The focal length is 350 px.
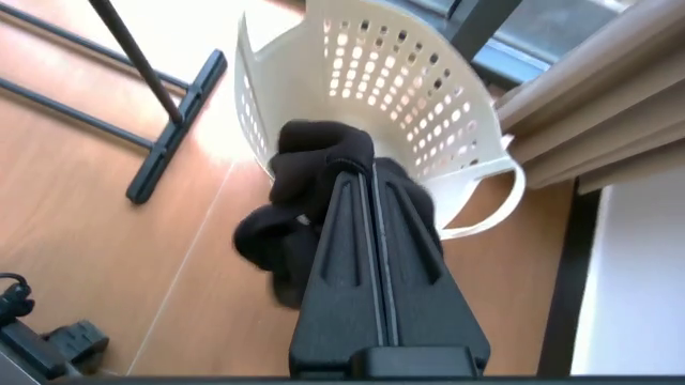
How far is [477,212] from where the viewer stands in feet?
2.886
